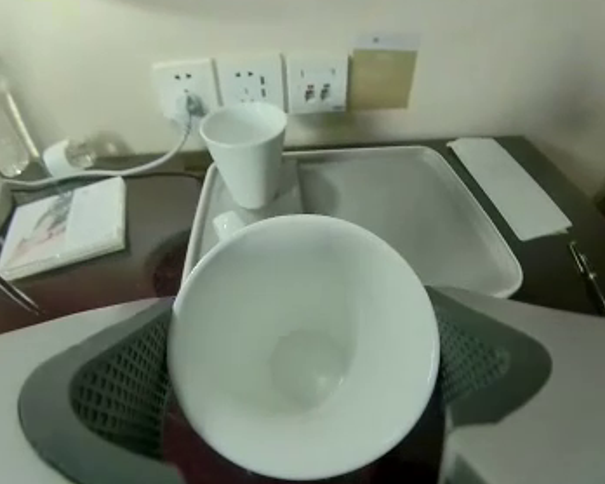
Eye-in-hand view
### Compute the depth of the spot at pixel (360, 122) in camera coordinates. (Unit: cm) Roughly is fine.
Around 38 centimetres.

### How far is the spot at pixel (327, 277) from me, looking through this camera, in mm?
Approximately 104 millimetres.

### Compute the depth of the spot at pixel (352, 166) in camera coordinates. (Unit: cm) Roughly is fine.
The spot at pixel (352, 166) sits about 34 centimetres away.

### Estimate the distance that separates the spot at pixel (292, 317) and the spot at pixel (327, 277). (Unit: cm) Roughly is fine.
About 2 centimetres apart.

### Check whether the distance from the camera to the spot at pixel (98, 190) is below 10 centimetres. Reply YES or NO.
NO

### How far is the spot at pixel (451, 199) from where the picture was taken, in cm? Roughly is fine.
31 centimetres, roughly.

